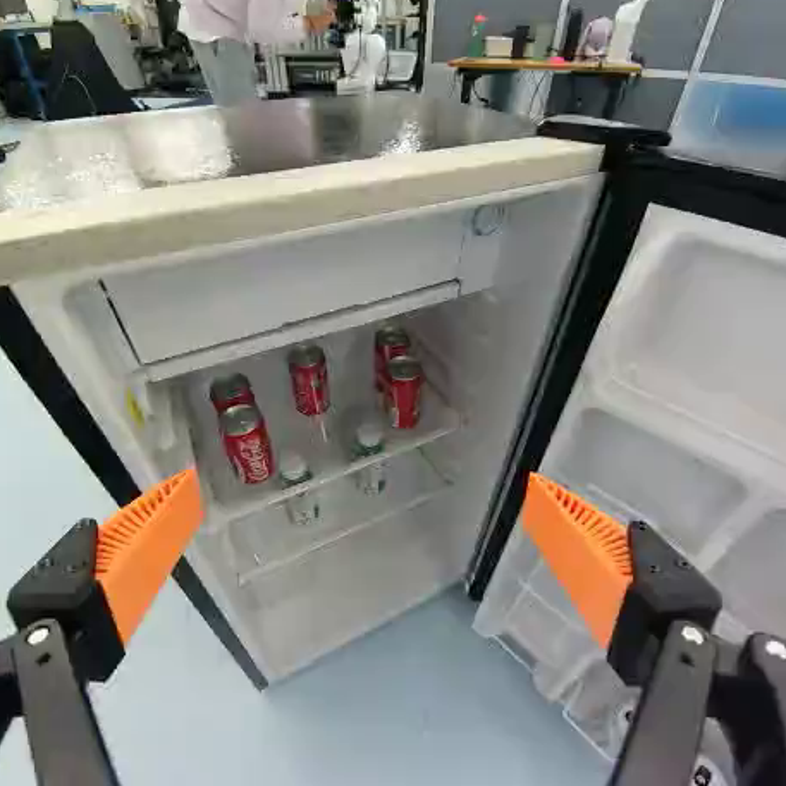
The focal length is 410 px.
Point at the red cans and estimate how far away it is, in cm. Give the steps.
Location: (246, 444)
Opposite edges: (225, 451), (269, 437)
Size in the image = √((269 − 225)² + (451 − 437)²) = 46 px
Physical size ≈ 5.7 cm
Distance from the camera = focal length × physical size ÷ size in the image = 410 × 5.7 ÷ 46 = 50.8 cm
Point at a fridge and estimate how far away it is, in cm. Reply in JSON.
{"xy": [282, 215], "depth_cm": 24.8}
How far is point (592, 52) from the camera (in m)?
2.386
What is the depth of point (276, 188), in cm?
24.9
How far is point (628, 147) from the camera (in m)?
0.319
